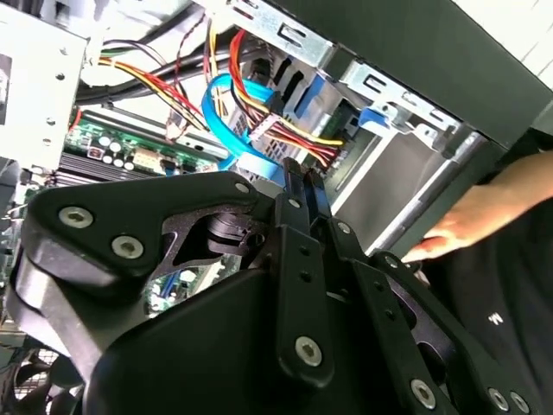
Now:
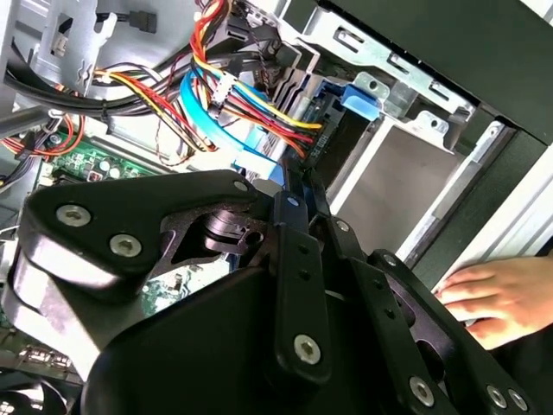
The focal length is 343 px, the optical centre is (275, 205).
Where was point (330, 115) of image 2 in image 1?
[347, 129]
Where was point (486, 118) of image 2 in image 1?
[467, 131]
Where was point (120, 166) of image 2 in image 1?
[119, 139]
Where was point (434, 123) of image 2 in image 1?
[427, 131]
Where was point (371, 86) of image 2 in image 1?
[384, 109]
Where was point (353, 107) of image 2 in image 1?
[370, 129]
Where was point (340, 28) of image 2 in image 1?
[369, 75]
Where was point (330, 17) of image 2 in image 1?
[362, 68]
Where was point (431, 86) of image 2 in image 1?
[431, 112]
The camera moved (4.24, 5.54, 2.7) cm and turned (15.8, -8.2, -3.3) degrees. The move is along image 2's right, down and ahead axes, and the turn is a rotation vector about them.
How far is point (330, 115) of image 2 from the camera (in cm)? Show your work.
Match in image 1: (347, 129)
Lens distortion: small
With the camera's turn undone = (347, 129) rotated by (-15.8, 8.2, 3.3) degrees = (400, 230)
Shift in y = 230 - 115 = 115 px
Pixels from centre = 230 - 205 = 25 px
Depth = (focal length * move down - pixels from centre * move ahead) / shift = (343 * 5.54 - 25 * 2.7) / 115 = (1900.22 - 67.5) / 115 = 1832.72 / 115 = 15.9 cm
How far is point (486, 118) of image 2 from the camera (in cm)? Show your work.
Match in image 1: (467, 131)
Lens distortion: small
With the camera's turn undone = (467, 131) rotated by (-15.8, 8.2, 3.3) degrees = (535, 238)
Shift in y = 238 - 118 = 120 px
Pixels from centre = 238 - 205 = 33 px
Depth = (focal length * move down - pixels from centre * move ahead) / shift = (343 * 5.54 - 33 * 2.7) / 120 = (1900.22 - 89.1) / 120 = 1811.12 / 120 = 15.1 cm
